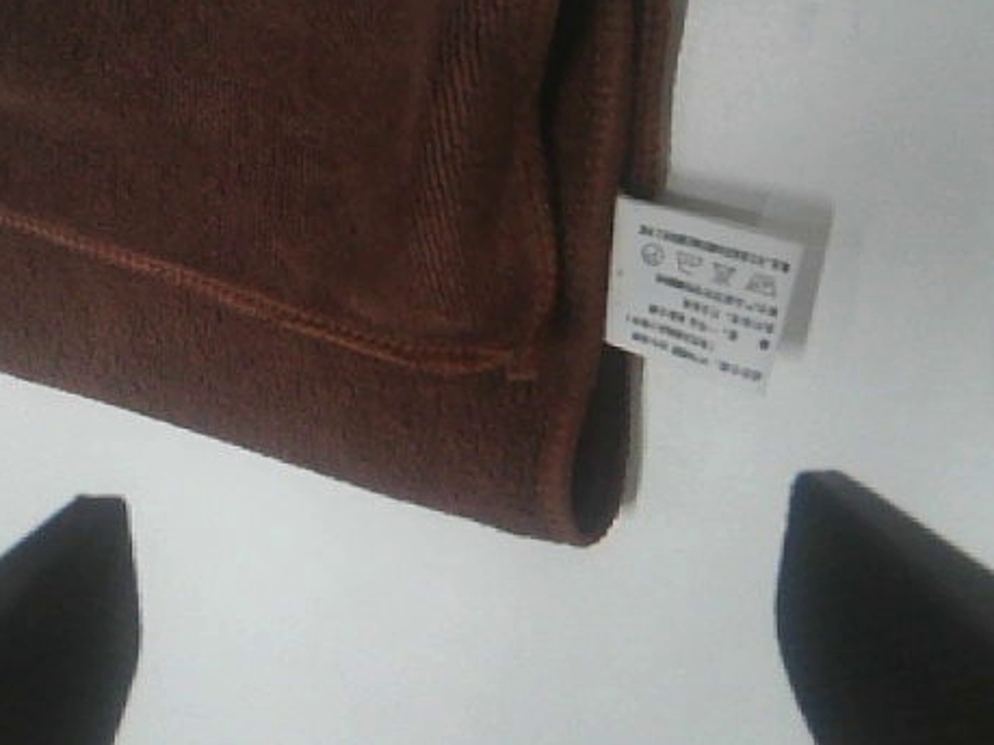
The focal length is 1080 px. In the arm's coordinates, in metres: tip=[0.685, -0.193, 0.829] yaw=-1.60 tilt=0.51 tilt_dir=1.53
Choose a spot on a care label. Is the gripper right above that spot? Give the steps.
Care label: pixel (715, 276)
Spot straight below the gripper: (646, 339)
Gap right in the picture: about 0.011 m
Gap up in the picture: about 0.013 m
Picture right, in the arm's axes = (cos(yaw), sin(yaw)) = (cos(-1.60), sin(-1.60)) = (-0.029, -1.000)
Picture up, in the arm's axes = (-sin(yaw), cos(yaw)) = (1.000, -0.029)
Move = gap right * picture right + gap up * picture up = 0.011 * (-0.029, -1.000) + 0.013 * (1.000, -0.029) = (0.013, -0.011) m
Target = tip + move = (0.685, -0.193) + (0.013, -0.011) = (0.698, -0.204) m
Distance to move = sqrt(0.013^2 + (-0.011)^2) = 0.017 m
Lined up (within 0.02 m)? 0.017 < 0.02, so yes
